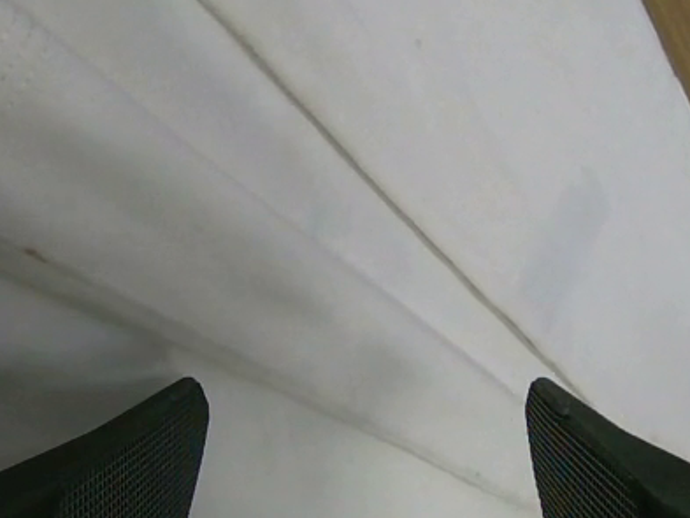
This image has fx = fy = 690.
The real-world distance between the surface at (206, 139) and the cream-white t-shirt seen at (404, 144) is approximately 5.9 cm.
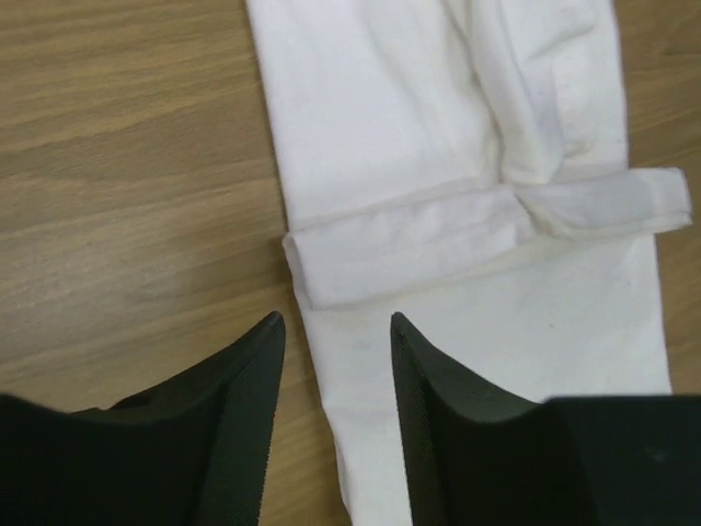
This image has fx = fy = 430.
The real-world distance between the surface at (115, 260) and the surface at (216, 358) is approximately 13.7 cm.
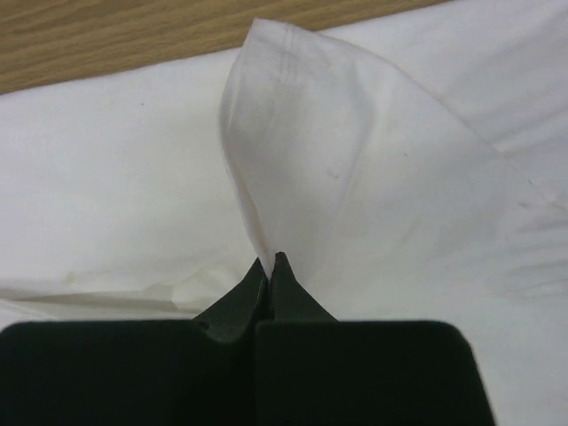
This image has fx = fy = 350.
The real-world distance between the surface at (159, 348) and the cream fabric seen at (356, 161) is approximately 15.0 cm.
